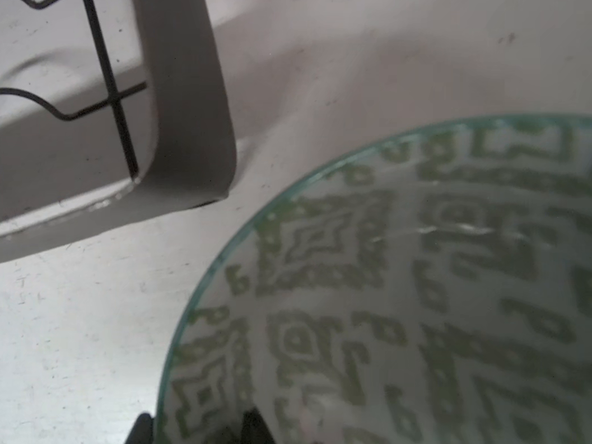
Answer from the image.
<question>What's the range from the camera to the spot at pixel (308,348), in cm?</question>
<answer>The spot at pixel (308,348) sits about 11.4 cm away.</answer>
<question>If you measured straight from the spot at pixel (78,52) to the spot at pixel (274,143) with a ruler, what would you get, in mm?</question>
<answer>75 mm</answer>
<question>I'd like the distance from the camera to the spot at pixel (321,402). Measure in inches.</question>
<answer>It's about 4.6 in away.</answer>
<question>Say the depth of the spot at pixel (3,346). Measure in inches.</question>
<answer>About 5.2 in.</answer>
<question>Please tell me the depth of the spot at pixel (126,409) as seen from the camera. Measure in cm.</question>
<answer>I'd estimate 13.2 cm.</answer>
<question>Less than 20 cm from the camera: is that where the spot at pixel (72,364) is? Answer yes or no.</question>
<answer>yes</answer>
